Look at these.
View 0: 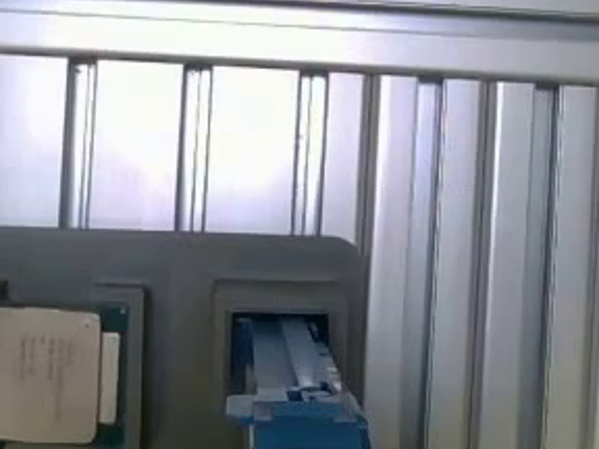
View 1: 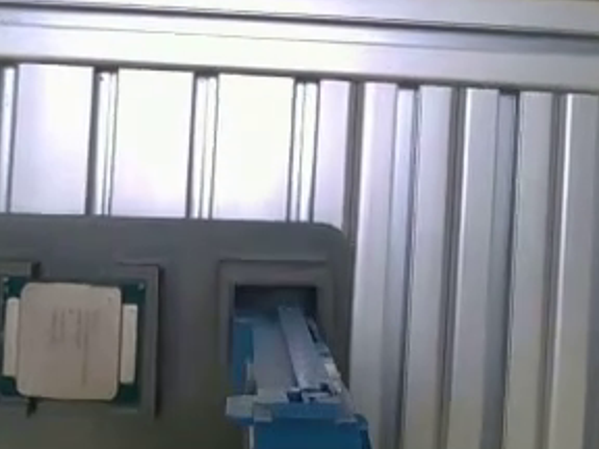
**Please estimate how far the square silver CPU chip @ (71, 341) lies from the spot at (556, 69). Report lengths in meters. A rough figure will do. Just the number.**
0.21

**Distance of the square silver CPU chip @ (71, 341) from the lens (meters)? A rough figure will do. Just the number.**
0.29

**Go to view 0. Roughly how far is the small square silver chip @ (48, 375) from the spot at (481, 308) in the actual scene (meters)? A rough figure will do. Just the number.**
0.14

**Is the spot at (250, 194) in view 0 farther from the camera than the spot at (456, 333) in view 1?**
no

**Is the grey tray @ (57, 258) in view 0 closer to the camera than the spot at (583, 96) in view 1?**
yes

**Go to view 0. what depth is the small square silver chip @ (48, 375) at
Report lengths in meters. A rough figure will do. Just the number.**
0.25

